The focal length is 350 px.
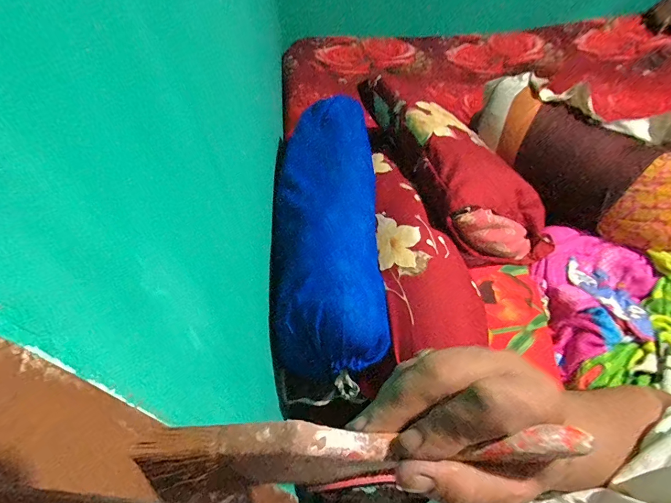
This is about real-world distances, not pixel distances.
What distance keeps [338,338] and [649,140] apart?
3.016 ft

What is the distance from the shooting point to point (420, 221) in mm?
675

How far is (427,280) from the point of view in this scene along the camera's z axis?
0.612 metres

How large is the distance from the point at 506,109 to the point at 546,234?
1.633ft

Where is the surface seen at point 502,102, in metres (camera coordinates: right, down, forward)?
(0.523, -0.462, 1.125)

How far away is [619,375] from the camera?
2.313 ft

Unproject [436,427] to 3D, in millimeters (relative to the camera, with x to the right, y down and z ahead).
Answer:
(45, 79, 157)

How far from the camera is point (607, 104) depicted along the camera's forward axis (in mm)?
1618

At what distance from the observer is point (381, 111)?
1011mm

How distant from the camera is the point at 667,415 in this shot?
279 millimetres

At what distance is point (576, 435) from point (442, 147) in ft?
2.189

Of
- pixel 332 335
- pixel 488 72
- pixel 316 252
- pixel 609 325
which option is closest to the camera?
pixel 332 335

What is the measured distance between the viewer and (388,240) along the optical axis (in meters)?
0.671

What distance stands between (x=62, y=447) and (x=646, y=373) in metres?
0.920

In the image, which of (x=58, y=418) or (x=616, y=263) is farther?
(x=616, y=263)

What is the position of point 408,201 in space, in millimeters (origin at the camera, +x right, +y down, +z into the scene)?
(150, -102, 732)

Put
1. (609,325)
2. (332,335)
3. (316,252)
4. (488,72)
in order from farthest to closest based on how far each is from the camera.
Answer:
(488,72)
(609,325)
(316,252)
(332,335)

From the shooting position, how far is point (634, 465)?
24.9 centimetres

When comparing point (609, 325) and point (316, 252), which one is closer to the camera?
point (316, 252)

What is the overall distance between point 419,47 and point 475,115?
0.648 meters

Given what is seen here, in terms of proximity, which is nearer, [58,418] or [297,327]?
[58,418]

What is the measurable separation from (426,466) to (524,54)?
209.5cm

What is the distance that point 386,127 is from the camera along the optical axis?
3.278 feet
